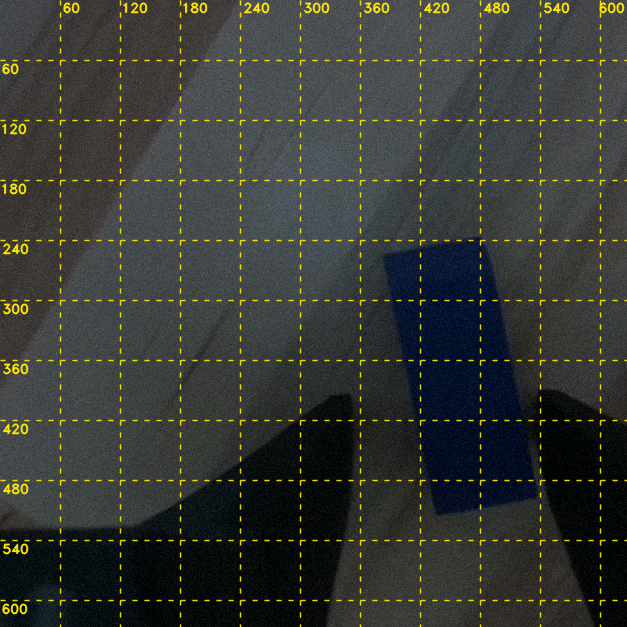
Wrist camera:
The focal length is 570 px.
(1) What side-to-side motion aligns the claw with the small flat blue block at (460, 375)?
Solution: Something like 0.2 centimetres to the right.
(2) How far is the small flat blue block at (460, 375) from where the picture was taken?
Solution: The depth is 10.0 centimetres.
